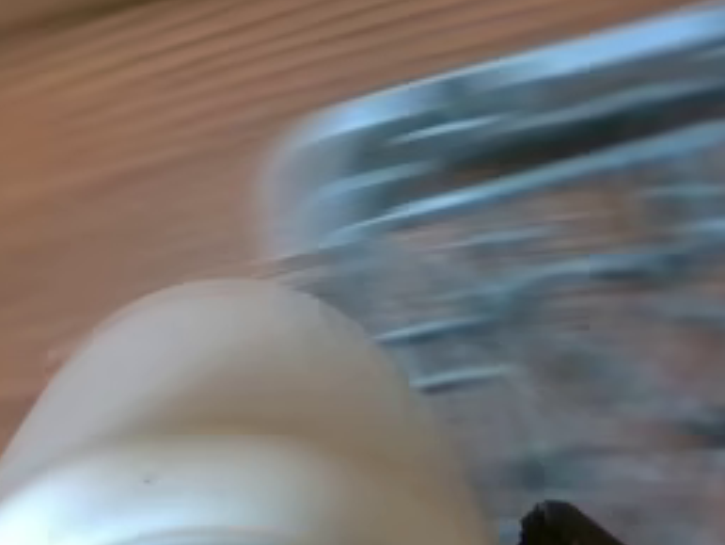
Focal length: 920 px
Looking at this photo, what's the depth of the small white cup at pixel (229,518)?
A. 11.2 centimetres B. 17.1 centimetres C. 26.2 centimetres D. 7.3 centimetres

D

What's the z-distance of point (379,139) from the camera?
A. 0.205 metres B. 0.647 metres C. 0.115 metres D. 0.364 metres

D

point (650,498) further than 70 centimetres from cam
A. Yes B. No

B

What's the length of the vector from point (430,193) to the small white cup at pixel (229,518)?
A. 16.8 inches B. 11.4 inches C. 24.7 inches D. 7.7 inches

B

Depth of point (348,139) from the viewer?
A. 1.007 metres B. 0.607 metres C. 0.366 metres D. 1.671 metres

C

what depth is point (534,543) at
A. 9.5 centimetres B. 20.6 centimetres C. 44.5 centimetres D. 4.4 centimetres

A

